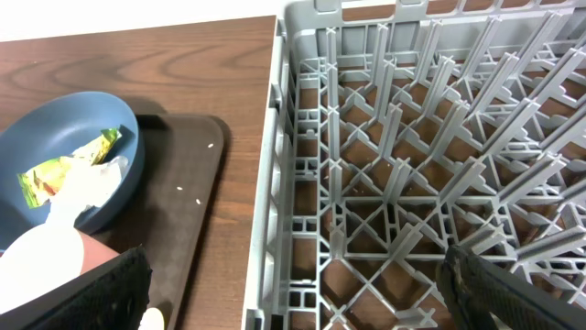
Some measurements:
nearer jaws the brown tray at [157, 224] vs the dark blue plate at [66, 123]: the brown tray
